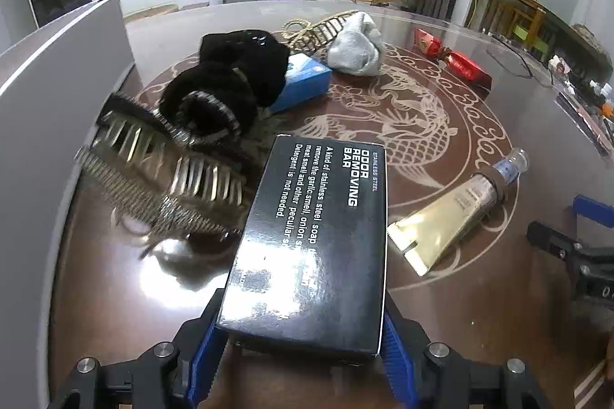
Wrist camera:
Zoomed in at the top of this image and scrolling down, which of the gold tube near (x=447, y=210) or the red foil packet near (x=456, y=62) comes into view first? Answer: the red foil packet
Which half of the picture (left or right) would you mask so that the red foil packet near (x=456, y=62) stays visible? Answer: left
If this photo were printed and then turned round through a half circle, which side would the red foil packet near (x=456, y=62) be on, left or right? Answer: left
